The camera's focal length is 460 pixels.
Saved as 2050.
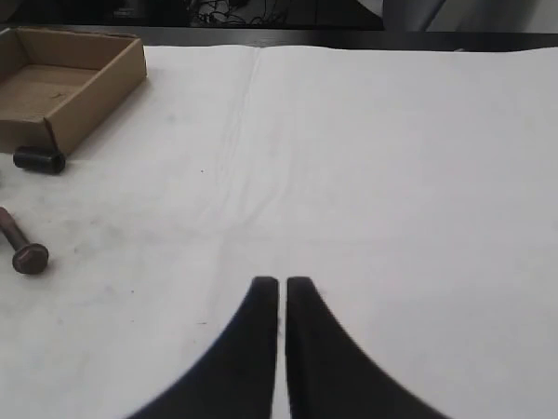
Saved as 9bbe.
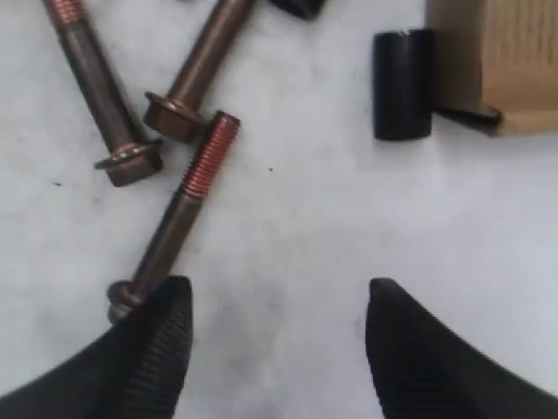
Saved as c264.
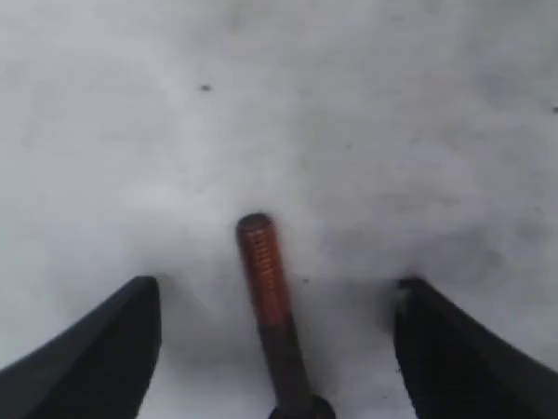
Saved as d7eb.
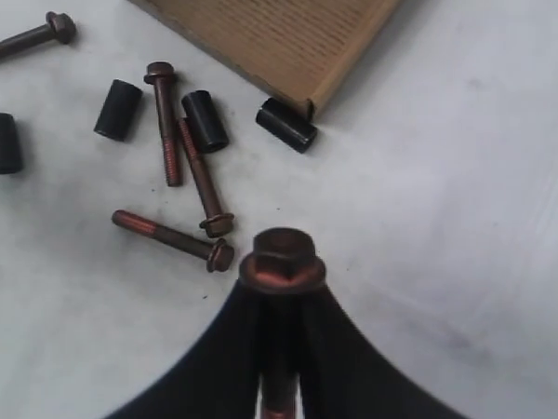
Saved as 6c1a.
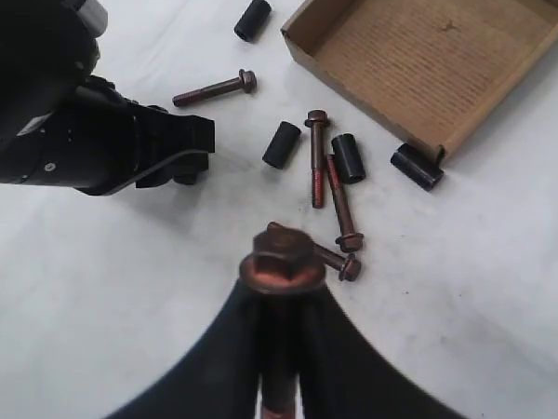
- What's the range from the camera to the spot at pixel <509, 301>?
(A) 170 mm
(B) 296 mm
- B
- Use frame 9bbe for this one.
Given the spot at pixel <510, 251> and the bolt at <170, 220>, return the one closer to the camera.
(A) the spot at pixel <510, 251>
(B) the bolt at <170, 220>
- B
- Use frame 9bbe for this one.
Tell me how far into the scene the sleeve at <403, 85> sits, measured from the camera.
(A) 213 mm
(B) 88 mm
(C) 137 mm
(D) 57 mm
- C
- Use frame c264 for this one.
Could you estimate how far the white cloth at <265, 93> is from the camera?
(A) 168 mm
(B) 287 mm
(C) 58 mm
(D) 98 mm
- D
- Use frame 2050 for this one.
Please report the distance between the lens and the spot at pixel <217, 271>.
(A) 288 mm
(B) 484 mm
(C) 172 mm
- A
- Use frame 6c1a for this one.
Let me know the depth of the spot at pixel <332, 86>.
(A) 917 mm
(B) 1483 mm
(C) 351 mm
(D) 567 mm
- C
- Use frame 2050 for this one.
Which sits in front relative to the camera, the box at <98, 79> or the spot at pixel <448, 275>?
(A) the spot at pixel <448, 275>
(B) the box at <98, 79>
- A
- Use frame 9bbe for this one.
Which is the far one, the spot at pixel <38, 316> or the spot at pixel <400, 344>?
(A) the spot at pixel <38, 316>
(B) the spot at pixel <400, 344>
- A
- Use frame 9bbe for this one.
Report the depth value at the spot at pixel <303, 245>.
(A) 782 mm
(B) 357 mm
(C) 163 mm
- C
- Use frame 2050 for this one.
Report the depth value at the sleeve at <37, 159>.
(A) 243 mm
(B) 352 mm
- B
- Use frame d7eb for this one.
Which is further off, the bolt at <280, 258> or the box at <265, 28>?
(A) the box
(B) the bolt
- A
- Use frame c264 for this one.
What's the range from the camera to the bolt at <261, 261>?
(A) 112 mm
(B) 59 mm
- A
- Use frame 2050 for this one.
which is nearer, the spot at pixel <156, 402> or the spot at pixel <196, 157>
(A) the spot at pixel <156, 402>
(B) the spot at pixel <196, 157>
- A
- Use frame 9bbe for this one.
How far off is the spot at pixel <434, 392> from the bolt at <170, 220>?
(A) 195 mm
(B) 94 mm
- B
